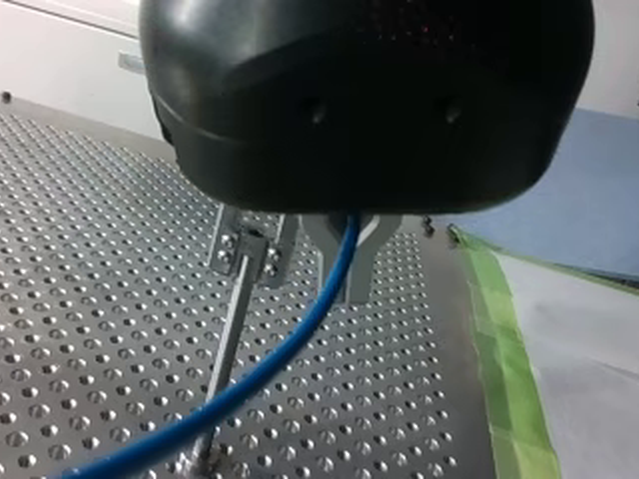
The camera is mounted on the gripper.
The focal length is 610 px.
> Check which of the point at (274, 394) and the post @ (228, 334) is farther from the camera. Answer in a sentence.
As for the point at (274, 394) and the post @ (228, 334), the farther away is the point at (274, 394).
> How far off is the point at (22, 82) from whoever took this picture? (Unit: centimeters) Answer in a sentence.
The camera is separated from the point at (22, 82) by 114.1cm.
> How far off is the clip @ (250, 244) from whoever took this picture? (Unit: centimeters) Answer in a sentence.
The clip @ (250, 244) appears at a camera distance of 23.8cm.
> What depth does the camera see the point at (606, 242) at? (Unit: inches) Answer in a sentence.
The z-distance from the camera to the point at (606, 242) is 30.8in.
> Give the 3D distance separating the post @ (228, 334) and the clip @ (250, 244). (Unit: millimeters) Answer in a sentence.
The estimated distance from the clip @ (250, 244) to the post @ (228, 334) is 45mm.
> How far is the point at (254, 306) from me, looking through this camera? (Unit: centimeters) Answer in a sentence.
In camera coordinates, the point at (254, 306) has a depth of 42.9cm.
